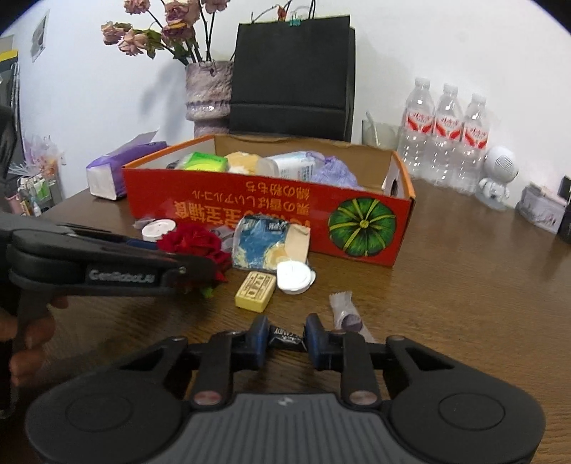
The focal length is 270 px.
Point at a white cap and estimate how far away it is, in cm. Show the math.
Pixel: (293, 277)
Endpoints: (276, 277), (316, 277)
Size in the image = 316 − 276 = 40 px
Real size ≈ 3.1 cm
Depth = focal length × real size / size in the image = 270 × 3.1 / 40 = 20.9 cm
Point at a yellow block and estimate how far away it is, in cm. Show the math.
Pixel: (254, 290)
Endpoints: (241, 284), (271, 297)
Size in the image = √((271 − 241)² + (297 − 284)²) = 33 px
Real size ≈ 2.4 cm
Depth = focal length × real size / size in the image = 270 × 2.4 / 33 = 19.6 cm
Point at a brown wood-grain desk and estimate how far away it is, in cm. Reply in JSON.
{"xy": [464, 278], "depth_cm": 22.3}
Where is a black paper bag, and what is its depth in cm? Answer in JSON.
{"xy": [292, 74], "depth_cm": 42.3}
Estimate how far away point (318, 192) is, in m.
0.213
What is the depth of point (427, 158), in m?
0.465
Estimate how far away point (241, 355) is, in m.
0.089
